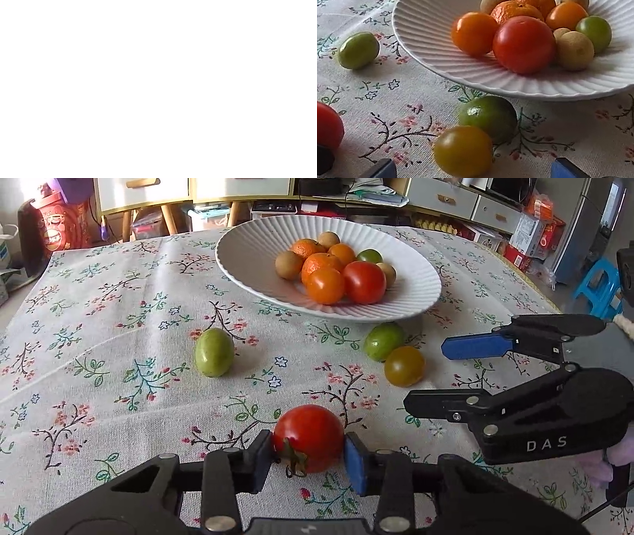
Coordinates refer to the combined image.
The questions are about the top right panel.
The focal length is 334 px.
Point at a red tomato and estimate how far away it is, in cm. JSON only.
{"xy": [523, 44], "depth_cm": 19.4}
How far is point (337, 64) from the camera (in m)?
0.259
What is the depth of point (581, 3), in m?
0.257
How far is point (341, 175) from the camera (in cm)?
17.7
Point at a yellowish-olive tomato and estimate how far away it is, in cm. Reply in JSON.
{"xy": [463, 151], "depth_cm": 16.3}
